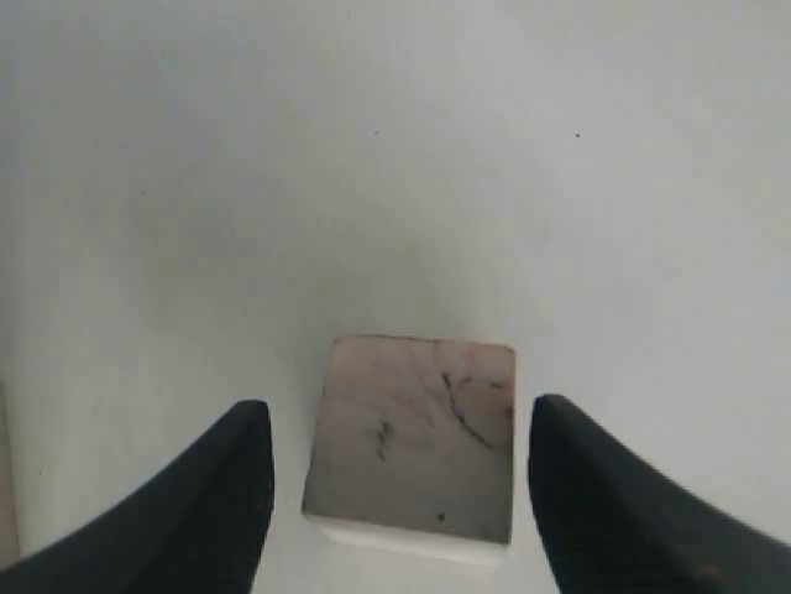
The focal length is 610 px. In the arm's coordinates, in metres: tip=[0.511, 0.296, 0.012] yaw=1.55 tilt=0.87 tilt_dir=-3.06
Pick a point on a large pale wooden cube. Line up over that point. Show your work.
Large pale wooden cube: pixel (410, 473)
Where the gripper would land: (403, 452)
Error right in the picture ≈ 0.001 m
Error up in the picture ≈ -0.004 m
Picture right, in the arm's axes = (cos(yaw), sin(yaw)) = (cos(1.55), sin(1.55)) = (0.021, 1.000)
Picture up, in the arm's axes = (-sin(yaw), cos(yaw)) = (-1.000, 0.021)
Move = error right × picture right + error up × picture up = 0.001 × (0.021, 1.000) + (-0.004) × (-1.000, 0.021) = (0.004, 0.001) m
Target = tip + move = (0.511, 0.296) + (0.004, 0.001) = (0.515, 0.297) m
Length of the move = √(0.004² + 0.001²) = 0.004 m
Lined up already (within 0.02 m)? 0.004 < 0.02, so yes
